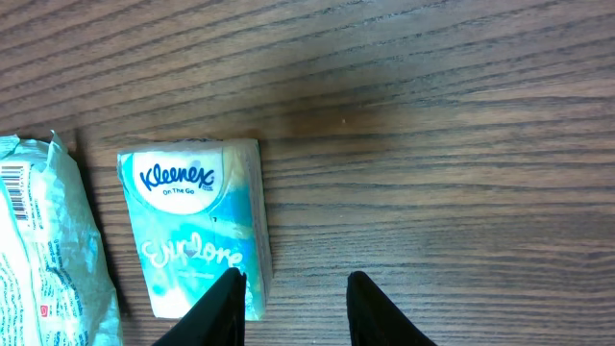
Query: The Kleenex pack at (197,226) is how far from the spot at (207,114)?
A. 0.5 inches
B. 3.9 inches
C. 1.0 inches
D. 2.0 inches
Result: D
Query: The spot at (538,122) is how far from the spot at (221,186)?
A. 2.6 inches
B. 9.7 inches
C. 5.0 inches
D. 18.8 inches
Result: C
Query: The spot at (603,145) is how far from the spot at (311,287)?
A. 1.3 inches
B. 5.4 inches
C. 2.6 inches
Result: B
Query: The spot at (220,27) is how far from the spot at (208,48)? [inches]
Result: 0.4 inches
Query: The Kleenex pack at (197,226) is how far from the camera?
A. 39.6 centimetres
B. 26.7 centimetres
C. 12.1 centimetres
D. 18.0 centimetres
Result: C
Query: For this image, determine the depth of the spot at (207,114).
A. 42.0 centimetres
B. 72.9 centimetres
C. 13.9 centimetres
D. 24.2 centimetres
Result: C
